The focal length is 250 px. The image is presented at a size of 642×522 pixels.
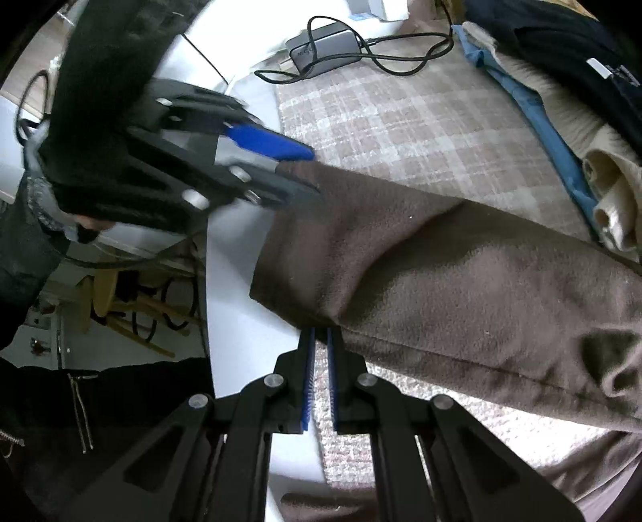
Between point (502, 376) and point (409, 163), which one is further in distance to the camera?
point (409, 163)

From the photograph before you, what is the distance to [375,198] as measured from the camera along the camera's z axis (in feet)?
0.477

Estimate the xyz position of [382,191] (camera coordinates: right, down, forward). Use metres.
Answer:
(0.039, -0.047, 0.146)

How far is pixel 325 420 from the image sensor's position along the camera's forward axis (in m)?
0.138

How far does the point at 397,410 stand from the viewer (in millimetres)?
65

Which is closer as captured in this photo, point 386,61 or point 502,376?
point 502,376

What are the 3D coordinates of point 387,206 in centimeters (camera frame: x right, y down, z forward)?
(4.0, -3.7, 14.2)

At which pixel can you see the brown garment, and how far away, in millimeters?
[461, 273], 120 millimeters

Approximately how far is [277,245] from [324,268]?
3.7 cm

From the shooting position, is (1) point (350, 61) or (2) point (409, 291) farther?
(1) point (350, 61)

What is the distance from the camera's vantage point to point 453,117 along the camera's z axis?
0.458 feet

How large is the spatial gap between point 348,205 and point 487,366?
0.128m

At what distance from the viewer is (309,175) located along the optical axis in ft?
0.517

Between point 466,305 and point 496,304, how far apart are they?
0.062 ft

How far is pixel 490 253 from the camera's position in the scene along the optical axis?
0.116 meters

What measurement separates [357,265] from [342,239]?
0.019m

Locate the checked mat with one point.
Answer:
[401, 120]

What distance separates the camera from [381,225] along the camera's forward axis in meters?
0.141

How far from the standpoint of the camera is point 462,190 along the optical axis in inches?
5.08
